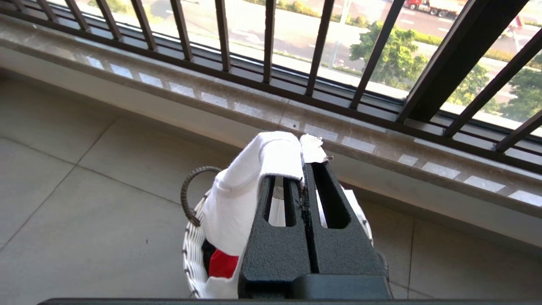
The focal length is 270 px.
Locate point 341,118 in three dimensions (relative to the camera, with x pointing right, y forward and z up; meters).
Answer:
(0.202, 0.812, 0.103)

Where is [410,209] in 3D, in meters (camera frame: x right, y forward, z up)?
(0.447, 0.893, -0.183)

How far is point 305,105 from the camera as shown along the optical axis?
2.745 feet

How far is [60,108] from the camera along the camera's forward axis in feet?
3.754

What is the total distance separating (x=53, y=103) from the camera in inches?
45.52

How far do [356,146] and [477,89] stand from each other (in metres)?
0.308

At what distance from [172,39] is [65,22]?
0.411 m

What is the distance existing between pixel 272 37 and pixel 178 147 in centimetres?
57.9

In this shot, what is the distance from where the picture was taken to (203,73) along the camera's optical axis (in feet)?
2.800

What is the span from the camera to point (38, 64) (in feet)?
3.419

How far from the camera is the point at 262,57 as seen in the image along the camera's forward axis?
32.25 inches

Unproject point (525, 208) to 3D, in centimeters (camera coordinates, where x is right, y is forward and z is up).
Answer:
(63.0, 67.9, -13.7)

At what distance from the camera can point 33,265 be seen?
809mm

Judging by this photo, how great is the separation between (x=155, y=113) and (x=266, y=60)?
1.661 ft

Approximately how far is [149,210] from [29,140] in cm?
60.4

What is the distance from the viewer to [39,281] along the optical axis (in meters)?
0.787

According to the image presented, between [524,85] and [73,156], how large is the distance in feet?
4.541

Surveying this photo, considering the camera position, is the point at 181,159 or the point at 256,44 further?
the point at 181,159

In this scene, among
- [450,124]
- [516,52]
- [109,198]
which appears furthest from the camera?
[109,198]

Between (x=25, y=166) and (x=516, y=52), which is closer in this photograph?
(x=516, y=52)

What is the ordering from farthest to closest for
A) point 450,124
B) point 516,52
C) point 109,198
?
point 109,198 > point 450,124 > point 516,52

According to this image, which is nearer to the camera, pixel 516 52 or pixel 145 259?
pixel 516 52

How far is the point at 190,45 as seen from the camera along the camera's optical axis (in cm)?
86.3
